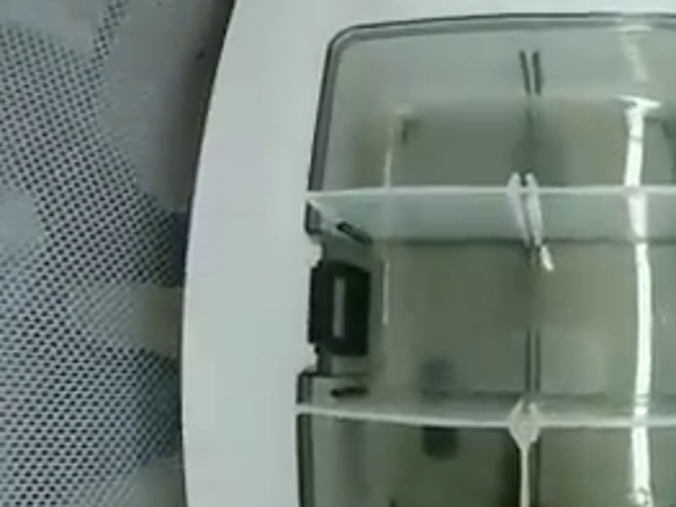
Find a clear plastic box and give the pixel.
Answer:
[530, 312]

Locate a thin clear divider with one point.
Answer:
[525, 454]

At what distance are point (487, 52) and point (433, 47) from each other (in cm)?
1.7

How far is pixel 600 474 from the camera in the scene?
139mm

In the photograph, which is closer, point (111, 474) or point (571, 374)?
point (571, 374)

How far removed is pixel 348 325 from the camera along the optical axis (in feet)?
0.508

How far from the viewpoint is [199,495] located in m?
0.195

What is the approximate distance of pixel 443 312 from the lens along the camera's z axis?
169 millimetres

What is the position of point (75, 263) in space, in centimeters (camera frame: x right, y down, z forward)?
(-11.6, 0.3, 21.6)

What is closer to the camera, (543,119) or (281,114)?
(543,119)

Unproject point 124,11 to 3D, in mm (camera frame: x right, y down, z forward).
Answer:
(-111, -114, 232)

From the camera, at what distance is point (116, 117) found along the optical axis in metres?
0.233

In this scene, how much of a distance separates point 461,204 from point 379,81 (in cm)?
6.0

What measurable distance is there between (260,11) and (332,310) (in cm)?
15.6

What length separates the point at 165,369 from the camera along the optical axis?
0.236 metres

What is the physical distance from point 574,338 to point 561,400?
0.069 feet

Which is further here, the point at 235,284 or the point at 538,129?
the point at 235,284

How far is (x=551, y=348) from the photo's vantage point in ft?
0.503

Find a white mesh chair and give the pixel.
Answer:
(3, 302)

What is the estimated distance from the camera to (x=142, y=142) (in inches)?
9.47
